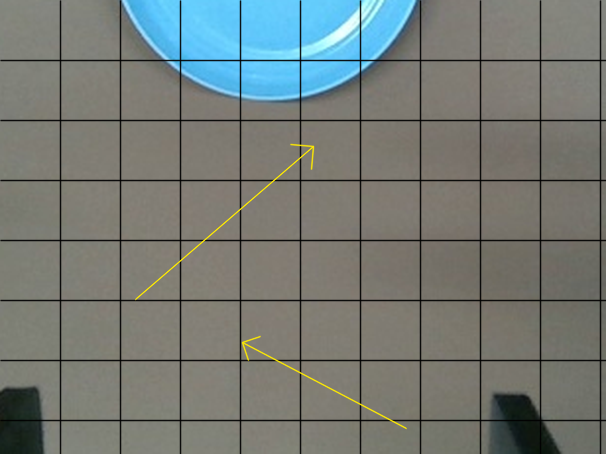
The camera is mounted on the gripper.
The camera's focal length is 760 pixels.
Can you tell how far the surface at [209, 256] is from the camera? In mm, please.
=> 553 mm
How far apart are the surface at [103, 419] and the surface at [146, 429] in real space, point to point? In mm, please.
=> 34 mm
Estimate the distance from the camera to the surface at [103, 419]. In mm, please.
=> 602 mm
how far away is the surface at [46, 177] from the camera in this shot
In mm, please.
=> 536 mm
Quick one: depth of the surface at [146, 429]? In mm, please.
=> 603 mm
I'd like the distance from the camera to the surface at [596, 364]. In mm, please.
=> 576 mm
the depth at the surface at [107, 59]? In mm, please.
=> 507 mm
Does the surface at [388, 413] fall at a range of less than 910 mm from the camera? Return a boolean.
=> True
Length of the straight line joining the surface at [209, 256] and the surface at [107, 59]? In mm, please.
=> 155 mm
